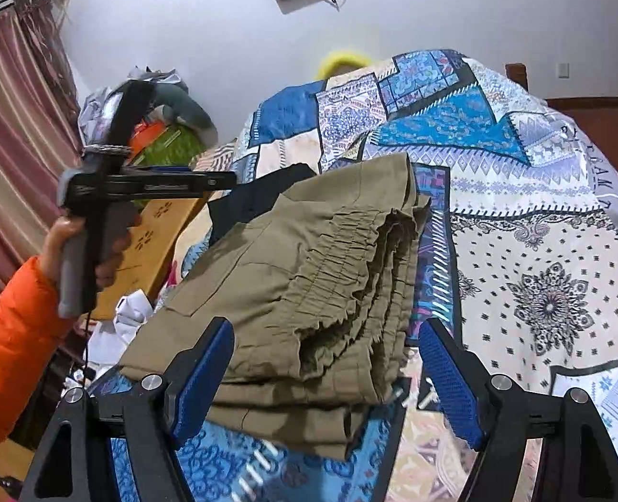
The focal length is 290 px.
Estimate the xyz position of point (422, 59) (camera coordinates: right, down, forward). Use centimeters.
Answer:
(26.7, -46.3, 56.7)

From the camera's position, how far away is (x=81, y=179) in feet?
0.554

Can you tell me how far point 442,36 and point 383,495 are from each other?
162.6 centimetres

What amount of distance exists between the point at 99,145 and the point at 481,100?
1.972 feet

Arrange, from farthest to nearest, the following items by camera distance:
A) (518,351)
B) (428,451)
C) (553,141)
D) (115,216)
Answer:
1. (553,141)
2. (115,216)
3. (518,351)
4. (428,451)

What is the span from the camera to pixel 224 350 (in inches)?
3.96

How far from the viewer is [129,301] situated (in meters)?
0.557

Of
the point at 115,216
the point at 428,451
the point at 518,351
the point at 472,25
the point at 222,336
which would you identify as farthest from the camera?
the point at 472,25

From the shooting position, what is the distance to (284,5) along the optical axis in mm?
1083

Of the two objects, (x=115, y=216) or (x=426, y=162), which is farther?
(x=426, y=162)

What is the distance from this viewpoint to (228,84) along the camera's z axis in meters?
1.459

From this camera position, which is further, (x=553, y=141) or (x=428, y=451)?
(x=553, y=141)

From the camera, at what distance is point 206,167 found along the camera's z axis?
105.1 centimetres

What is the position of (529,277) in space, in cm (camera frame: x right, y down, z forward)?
(23.1, 2.9, 24.7)

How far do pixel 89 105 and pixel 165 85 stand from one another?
2.247ft

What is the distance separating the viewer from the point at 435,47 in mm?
1109

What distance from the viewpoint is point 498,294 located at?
0.733 feet

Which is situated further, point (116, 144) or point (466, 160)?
point (466, 160)

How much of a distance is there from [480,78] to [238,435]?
0.678 metres

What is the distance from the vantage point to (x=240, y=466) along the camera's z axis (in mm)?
129

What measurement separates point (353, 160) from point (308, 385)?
323mm

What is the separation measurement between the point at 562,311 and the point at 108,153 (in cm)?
41.0

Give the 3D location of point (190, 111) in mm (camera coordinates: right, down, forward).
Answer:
(-708, -814, 1507)
